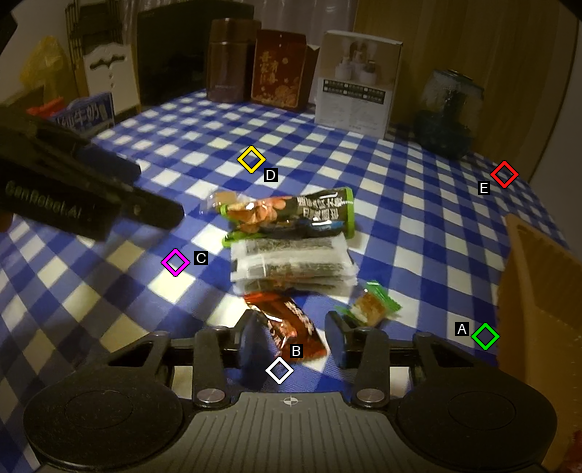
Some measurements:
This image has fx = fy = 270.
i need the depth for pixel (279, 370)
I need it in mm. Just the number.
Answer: 149
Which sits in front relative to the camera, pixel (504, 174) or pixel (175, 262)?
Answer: pixel (175, 262)
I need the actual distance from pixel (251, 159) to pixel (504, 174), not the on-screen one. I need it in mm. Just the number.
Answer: 541
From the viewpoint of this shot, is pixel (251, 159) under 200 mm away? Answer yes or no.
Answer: no
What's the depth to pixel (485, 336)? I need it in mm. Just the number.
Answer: 171
